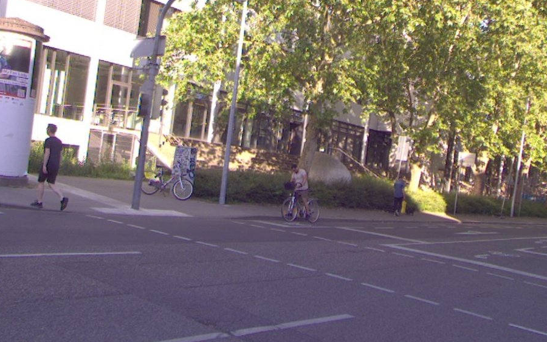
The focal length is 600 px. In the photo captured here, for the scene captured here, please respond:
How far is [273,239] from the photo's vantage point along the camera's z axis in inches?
494

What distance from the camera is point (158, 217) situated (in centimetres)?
1450

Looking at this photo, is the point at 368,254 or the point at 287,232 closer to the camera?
the point at 368,254

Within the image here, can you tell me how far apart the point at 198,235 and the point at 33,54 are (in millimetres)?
7616

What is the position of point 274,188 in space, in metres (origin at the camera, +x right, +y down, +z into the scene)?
(0.03, 0.61, 21.42)

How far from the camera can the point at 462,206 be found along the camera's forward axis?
3538 cm

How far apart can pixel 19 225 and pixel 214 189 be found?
31.8ft

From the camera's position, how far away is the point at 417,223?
2400 centimetres

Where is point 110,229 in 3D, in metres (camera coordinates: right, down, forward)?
(-2.95, 1.03, 10.91)

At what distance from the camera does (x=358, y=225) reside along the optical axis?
19.8 m

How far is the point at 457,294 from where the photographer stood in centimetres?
875

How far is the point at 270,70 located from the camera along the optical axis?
24315mm

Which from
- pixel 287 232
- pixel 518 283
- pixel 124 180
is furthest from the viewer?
pixel 124 180

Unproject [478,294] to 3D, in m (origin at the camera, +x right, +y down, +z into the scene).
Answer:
(3.09, 1.79, 9.00)

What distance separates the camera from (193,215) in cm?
1575

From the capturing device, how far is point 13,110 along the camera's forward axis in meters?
15.5

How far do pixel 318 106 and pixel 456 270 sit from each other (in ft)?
41.7

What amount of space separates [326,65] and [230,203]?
622cm

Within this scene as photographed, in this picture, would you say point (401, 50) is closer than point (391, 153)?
Yes

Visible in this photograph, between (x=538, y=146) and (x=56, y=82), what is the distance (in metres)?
32.4

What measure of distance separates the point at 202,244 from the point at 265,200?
10.7 meters

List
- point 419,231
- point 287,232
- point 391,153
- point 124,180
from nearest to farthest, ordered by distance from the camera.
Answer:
1. point 287,232
2. point 419,231
3. point 124,180
4. point 391,153

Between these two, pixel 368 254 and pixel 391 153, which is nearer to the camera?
pixel 368 254
